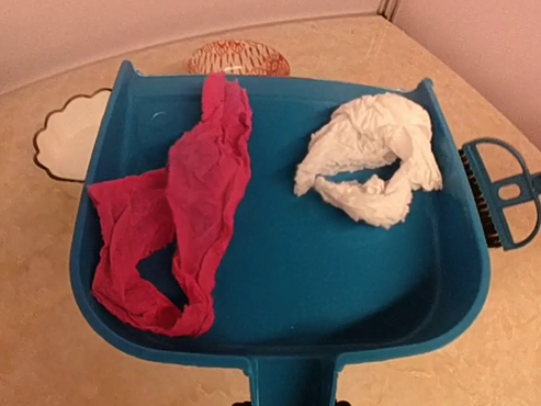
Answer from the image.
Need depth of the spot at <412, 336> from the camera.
103 mm.

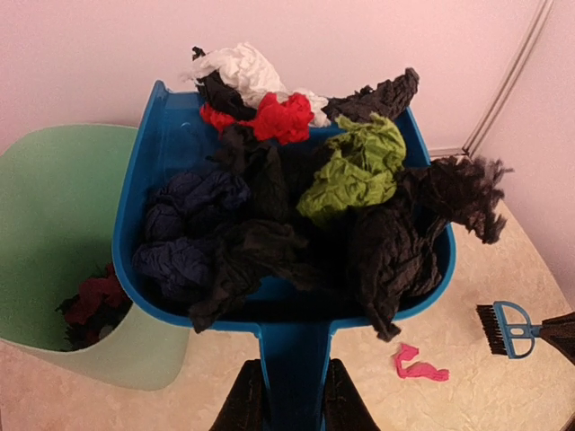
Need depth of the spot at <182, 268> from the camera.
83 mm.

